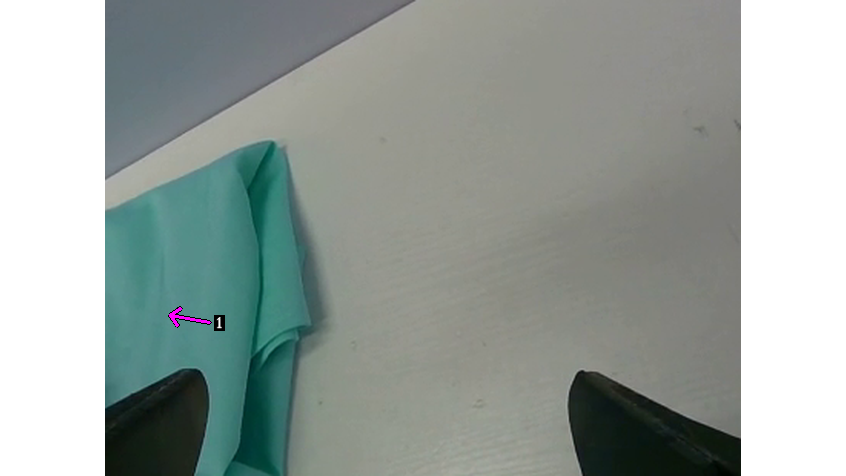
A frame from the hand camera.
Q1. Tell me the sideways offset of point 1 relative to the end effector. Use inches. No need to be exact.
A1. 6 inches to the left.

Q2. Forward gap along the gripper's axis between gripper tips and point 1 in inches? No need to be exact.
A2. 7 inches.

